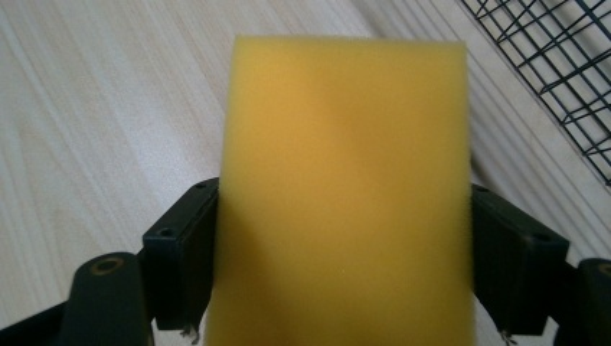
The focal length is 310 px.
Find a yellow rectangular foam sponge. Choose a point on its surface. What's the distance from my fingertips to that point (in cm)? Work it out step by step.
Where the fingertips would meet: at (329, 191), depth ≈ 11.2 cm
Yellow rectangular foam sponge: at (342, 260), depth ≈ 7.1 cm
Ahead = object depth − fingertip depth = 7.1 − 11.2 = -4.1 cm
Right of the fingertips ≈ 0.0 cm
Down from the fingertips ≈ 1.3 cm
Distance = √(ahead² + right² + down²) = √((-4.1)² + 0.0² + 1.3²) = 4.3 cm
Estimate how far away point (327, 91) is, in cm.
7.6
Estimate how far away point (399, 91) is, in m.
0.076
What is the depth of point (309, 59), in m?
0.077
